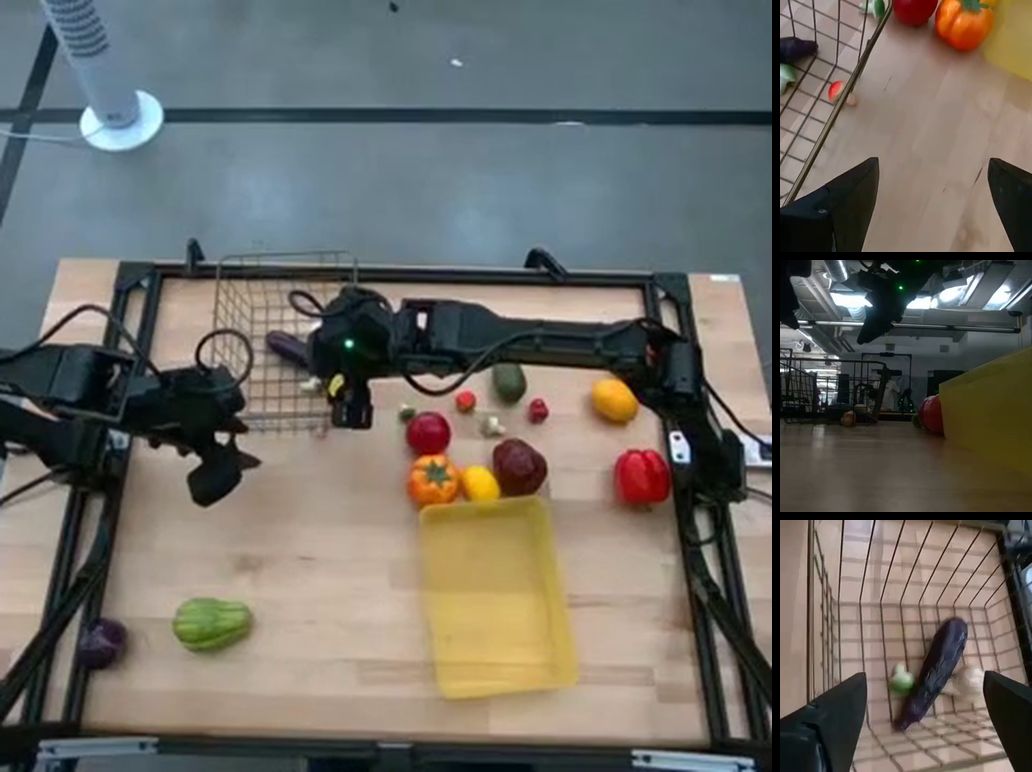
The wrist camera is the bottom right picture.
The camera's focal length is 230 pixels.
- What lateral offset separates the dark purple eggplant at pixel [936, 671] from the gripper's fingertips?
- right: 3.1cm
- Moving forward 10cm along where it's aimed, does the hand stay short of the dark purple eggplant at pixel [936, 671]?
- yes
